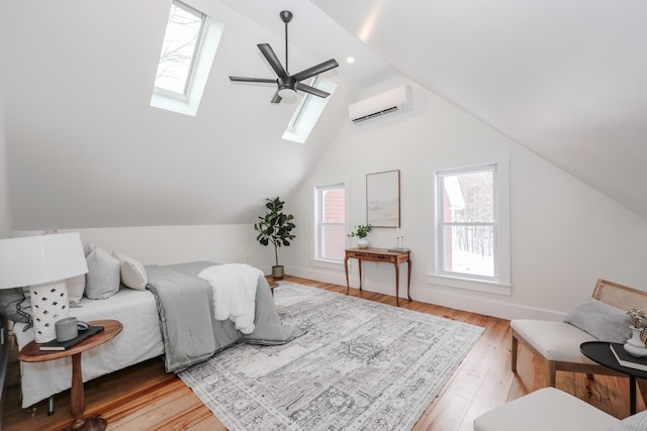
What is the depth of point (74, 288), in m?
2.041
